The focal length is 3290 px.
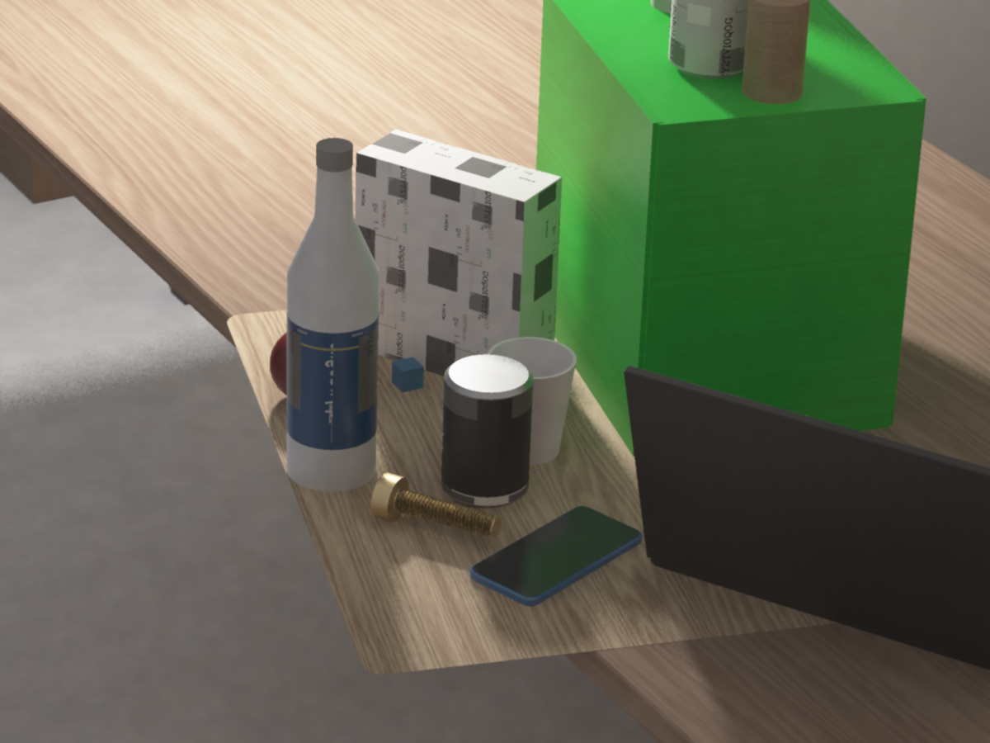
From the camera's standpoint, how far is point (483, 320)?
2.896m

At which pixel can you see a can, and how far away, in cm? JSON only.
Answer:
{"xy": [487, 431], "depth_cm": 270.6}

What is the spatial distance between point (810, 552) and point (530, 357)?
0.376m

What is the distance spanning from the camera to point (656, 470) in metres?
2.587

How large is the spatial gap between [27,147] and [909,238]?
1035 mm

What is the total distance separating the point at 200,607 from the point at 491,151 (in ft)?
3.151

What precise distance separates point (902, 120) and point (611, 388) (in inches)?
13.76

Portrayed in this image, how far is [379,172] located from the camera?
2894 millimetres

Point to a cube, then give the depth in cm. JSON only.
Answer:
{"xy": [407, 374], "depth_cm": 291.2}

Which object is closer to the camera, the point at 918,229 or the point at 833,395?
the point at 833,395

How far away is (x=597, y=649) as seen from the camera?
256.0cm

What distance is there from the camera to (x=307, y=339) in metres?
2.699

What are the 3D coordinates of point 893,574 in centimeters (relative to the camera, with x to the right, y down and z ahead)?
(30.7, 15.6, 253.0)

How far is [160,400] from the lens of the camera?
179.91 inches

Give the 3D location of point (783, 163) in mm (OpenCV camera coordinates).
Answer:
(240, -173, 2733)

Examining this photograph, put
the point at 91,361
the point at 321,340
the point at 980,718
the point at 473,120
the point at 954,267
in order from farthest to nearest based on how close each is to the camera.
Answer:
the point at 91,361 → the point at 473,120 → the point at 954,267 → the point at 321,340 → the point at 980,718

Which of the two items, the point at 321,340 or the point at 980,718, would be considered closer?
the point at 980,718

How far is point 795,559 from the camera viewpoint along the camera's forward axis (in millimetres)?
2577

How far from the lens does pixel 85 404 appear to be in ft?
14.935
